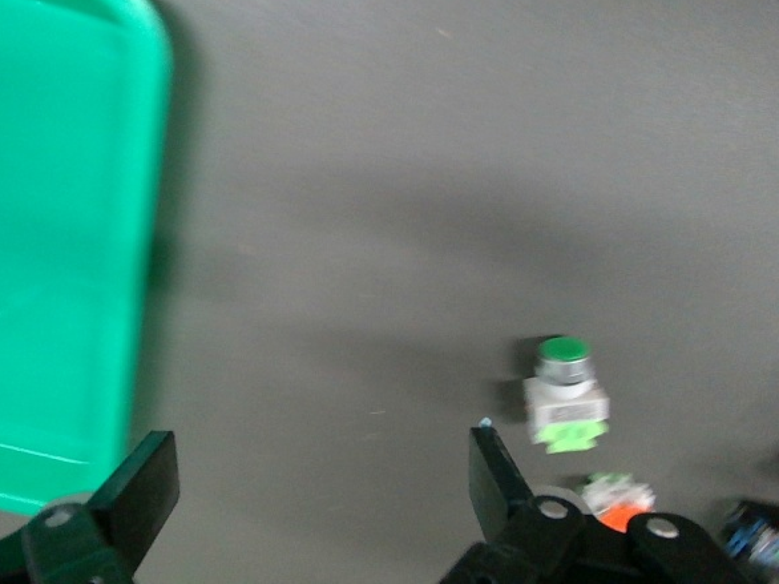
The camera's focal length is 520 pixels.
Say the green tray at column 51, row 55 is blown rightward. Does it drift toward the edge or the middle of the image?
the middle
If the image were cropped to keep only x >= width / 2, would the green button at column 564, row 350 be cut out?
no
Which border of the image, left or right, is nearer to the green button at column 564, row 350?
right
